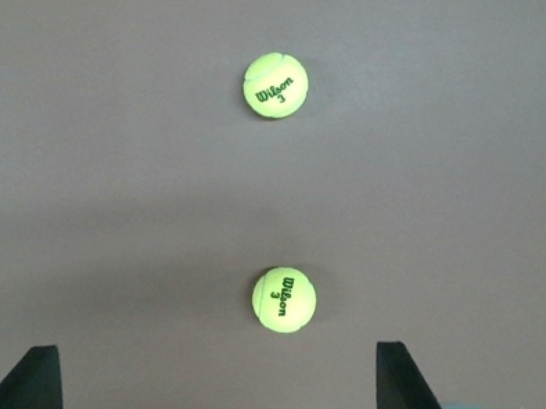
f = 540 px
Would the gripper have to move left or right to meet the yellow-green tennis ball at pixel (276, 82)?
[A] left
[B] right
B

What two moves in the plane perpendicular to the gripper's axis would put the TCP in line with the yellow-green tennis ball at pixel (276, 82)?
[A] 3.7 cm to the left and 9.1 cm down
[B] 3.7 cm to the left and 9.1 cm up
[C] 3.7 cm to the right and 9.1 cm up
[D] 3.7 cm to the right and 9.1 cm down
C

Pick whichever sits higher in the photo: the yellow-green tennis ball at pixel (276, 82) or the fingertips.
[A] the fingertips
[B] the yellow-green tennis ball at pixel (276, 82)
B

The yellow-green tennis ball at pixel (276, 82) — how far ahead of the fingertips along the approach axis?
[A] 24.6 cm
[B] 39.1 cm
B

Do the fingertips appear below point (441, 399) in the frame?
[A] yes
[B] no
B

